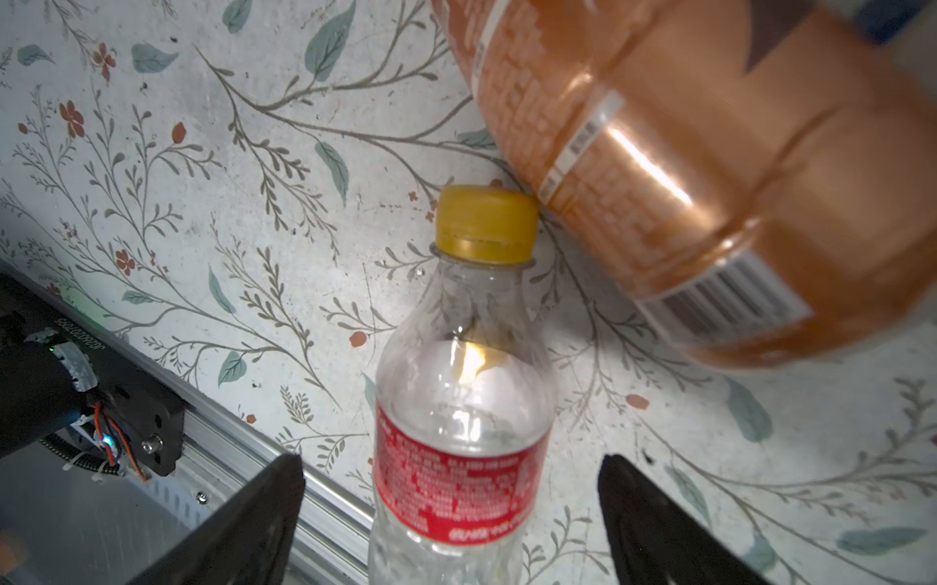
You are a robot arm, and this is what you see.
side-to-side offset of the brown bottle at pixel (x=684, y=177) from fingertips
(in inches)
1.6 right
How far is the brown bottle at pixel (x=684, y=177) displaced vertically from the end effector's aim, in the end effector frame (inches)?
3.1 up
